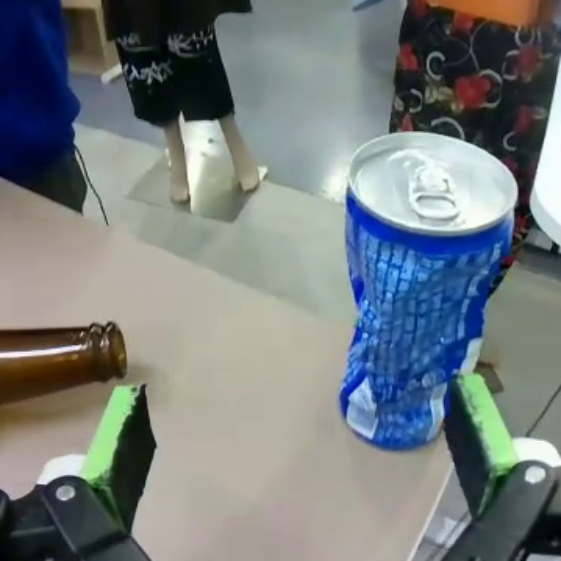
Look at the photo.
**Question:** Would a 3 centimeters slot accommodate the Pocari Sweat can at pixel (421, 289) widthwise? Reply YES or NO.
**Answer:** NO.

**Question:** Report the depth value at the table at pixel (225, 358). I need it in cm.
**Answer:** 27.0 centimeters.

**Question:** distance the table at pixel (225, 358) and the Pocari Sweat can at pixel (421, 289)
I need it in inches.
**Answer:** 5.3 inches.

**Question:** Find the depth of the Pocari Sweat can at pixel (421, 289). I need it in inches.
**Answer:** 6.4 inches.

